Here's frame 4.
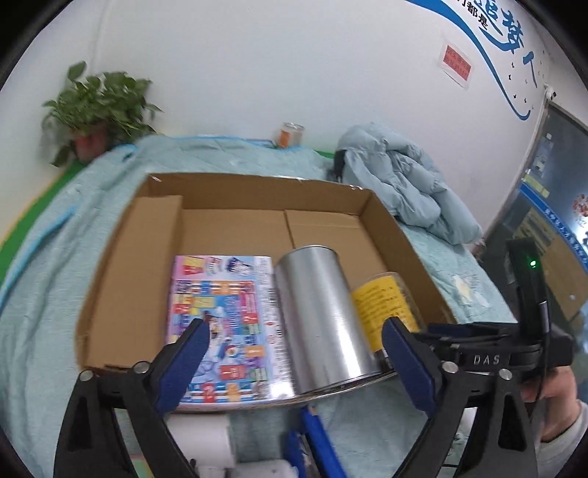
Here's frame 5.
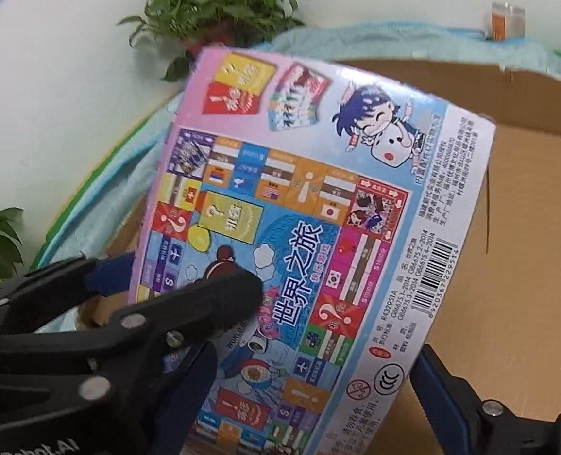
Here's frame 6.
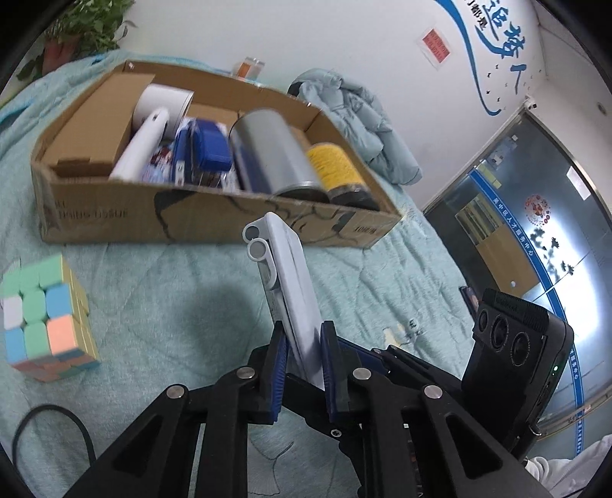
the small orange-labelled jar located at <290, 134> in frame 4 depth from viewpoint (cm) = 74
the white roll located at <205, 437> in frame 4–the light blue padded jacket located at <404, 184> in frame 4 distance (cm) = 61
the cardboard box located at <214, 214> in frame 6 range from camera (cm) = 18
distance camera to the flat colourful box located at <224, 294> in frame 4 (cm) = 24
